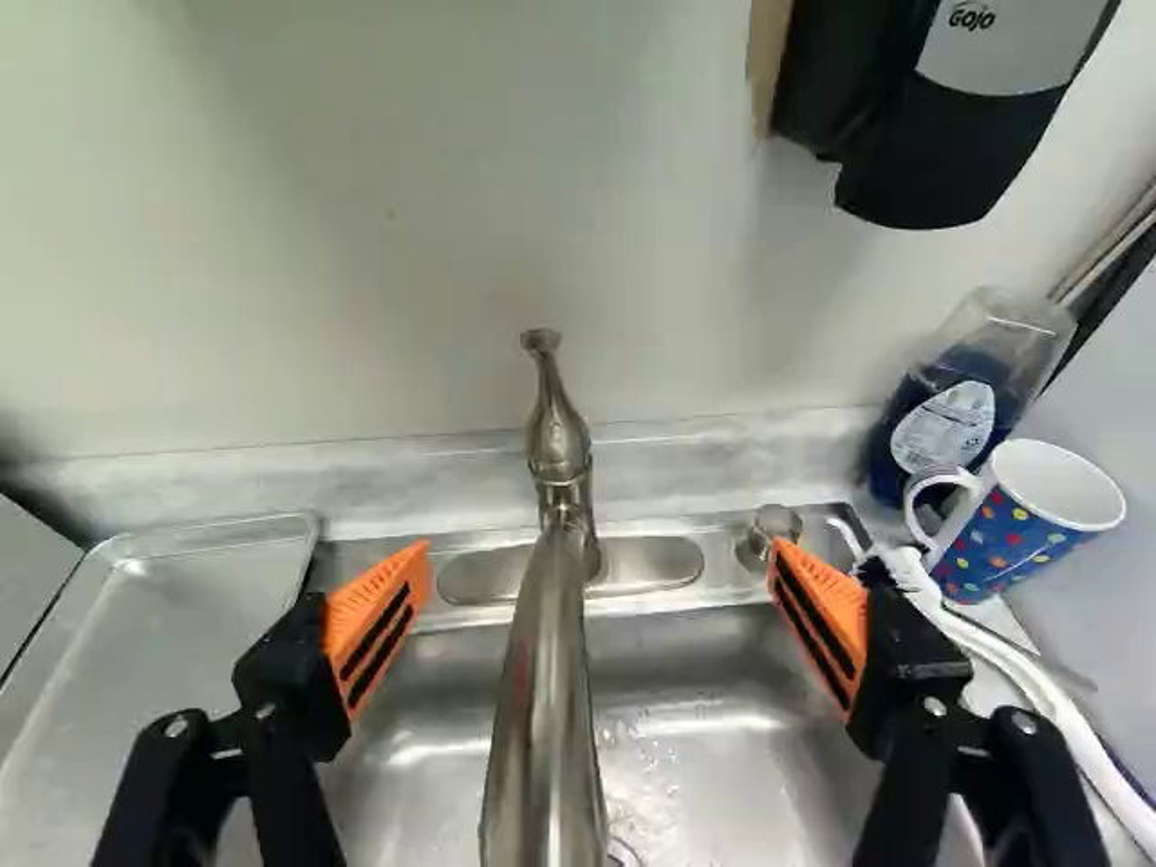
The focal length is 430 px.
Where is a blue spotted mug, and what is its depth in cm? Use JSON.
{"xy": [1037, 501], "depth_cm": 31.2}
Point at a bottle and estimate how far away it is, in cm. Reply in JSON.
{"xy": [988, 360], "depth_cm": 32.3}
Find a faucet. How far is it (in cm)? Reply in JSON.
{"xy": [544, 804], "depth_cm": 15.6}
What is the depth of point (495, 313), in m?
0.341
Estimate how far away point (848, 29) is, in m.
0.195
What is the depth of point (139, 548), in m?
0.434
